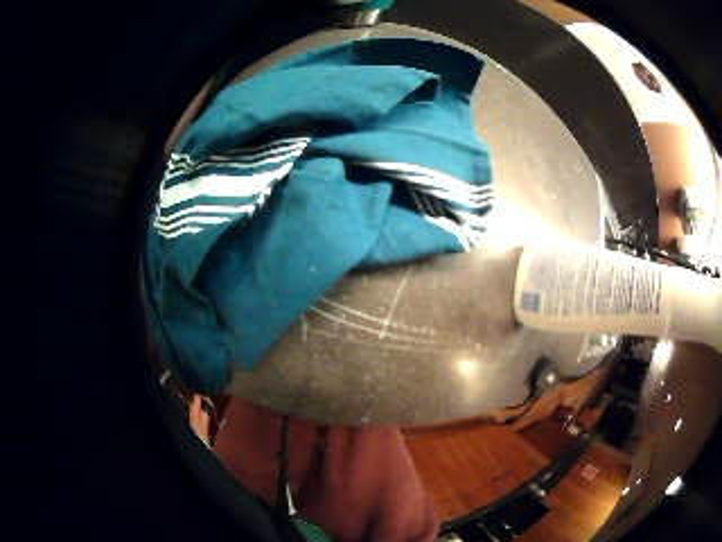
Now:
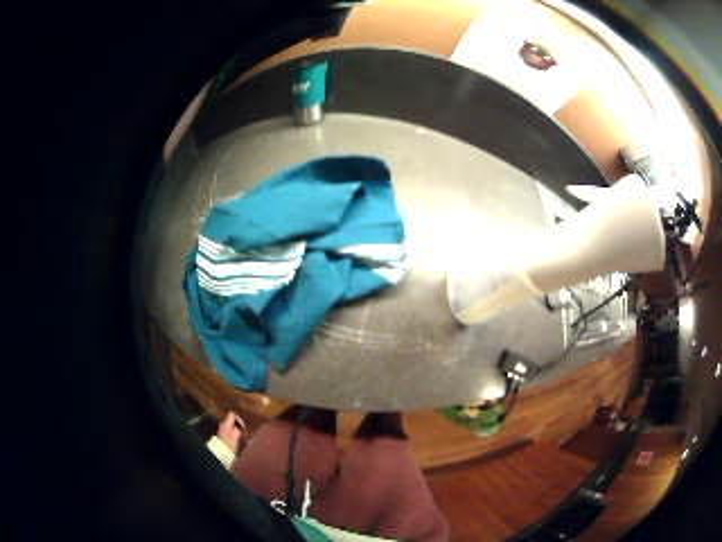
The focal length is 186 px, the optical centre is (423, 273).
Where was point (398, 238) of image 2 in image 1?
[477, 177]
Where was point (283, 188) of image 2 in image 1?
[299, 69]
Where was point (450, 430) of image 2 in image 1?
hidden
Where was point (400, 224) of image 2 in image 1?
[484, 155]
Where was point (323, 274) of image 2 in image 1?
[334, 204]
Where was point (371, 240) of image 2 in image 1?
[432, 162]
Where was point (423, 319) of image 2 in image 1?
[479, 310]
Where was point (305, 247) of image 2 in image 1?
[307, 145]
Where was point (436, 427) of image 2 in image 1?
hidden
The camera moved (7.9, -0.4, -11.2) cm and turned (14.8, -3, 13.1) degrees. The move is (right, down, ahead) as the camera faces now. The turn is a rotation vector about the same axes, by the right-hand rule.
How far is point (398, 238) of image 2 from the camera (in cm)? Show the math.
In image 1: (477, 177)
Lens distortion: too large to triangulate
Estimated depth ≈ 27.7 cm
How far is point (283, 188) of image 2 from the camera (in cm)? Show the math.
In image 1: (299, 69)
Lens distortion: too large to triangulate
Estimated depth ≈ 24.0 cm
